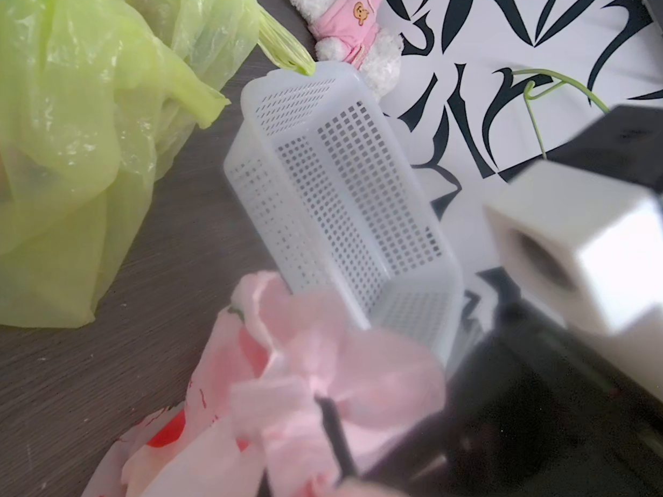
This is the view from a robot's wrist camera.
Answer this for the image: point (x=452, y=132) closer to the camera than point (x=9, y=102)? no
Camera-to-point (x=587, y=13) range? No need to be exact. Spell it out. five hundred eighty-two millimetres
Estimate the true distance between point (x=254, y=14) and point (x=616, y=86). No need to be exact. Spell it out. six hundred twelve millimetres
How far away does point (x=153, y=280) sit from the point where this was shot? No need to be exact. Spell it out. three hundred four millimetres
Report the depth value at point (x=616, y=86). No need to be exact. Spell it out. five hundred ninety-four millimetres
